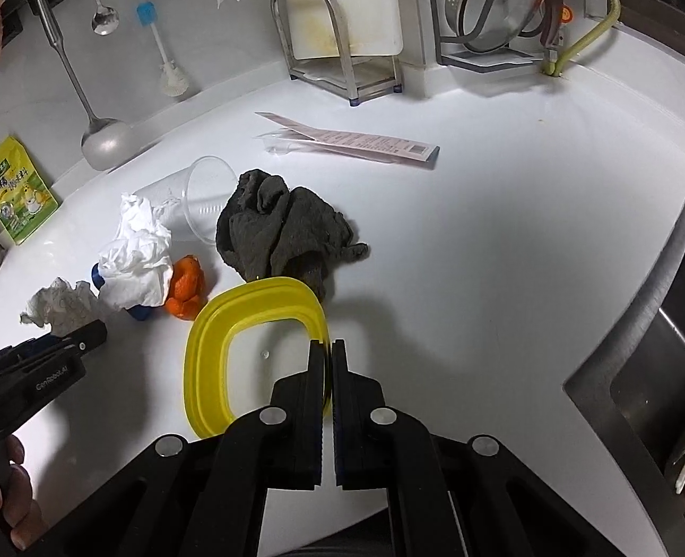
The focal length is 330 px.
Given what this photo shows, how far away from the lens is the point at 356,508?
4.87 inches

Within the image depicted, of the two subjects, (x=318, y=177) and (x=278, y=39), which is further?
(x=278, y=39)

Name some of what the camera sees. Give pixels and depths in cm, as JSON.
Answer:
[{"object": "long pinkish paper packet", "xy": [354, 139], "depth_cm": 29.9}, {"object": "yellow lid", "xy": [210, 339], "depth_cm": 14.4}]

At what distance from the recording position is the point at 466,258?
20.2 cm

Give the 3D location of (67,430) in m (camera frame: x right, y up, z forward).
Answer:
(-0.203, -0.115, 0.158)

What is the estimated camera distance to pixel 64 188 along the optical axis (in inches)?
15.85

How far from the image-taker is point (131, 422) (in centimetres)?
16.1

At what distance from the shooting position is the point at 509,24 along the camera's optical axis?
0.980 feet

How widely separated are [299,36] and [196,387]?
1.634 ft

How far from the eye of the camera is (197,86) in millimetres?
439

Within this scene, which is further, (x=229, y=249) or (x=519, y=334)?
(x=229, y=249)

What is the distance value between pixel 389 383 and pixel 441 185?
16.8 centimetres

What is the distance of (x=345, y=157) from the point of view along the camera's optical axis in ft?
0.973

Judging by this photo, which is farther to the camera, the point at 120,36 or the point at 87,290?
the point at 120,36

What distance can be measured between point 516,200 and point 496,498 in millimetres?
231

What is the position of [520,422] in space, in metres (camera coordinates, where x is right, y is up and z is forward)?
(0.090, -0.071, 0.134)

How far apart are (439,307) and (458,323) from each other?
0.015 meters

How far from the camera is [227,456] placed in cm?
6.1
